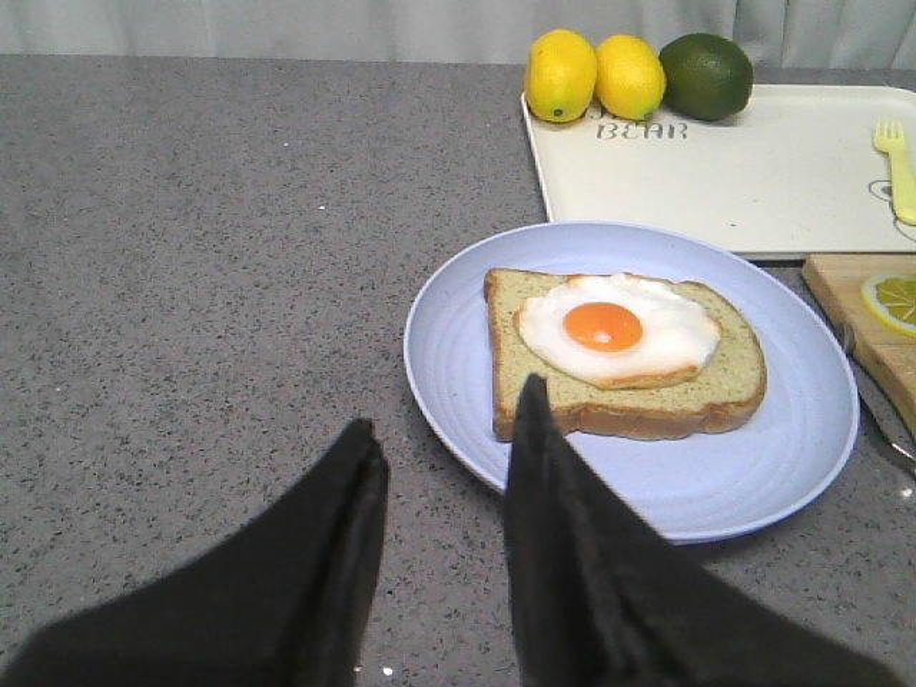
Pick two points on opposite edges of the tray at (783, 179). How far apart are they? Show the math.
Real size ≈ 28.0 cm
Opposite edges: (538, 172), (888, 172)
Size in pixels = 888 - 538 = 350 px
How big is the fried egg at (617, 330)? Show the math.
Real size ≈ 10.4 cm
Opposite edges: (520, 334), (719, 327)
Size in pixels = √((719 - 520)² + (334 - 327)²) = 199 px
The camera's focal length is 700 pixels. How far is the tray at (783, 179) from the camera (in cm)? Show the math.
Distance from the camera = focal length × real size / size in pixels = 700 × 28.0 / 350 = 56.0 cm
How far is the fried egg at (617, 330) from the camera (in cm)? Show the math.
Distance from the camera = focal length × real size / size in pixels = 700 × 10.4 / 199 = 36.6 cm
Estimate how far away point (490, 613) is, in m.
0.284
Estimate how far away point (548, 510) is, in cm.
9.7
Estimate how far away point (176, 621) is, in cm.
6.1
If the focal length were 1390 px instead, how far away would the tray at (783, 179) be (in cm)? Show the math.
Distance from the camera = focal length × real size / size in pixels = 1390 × 28.0 / 350 = 111.2 cm
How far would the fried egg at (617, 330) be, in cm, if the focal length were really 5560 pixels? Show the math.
Distance from the camera = focal length × real size / size in pixels = 5560 × 10.4 / 199 = 290.6 cm
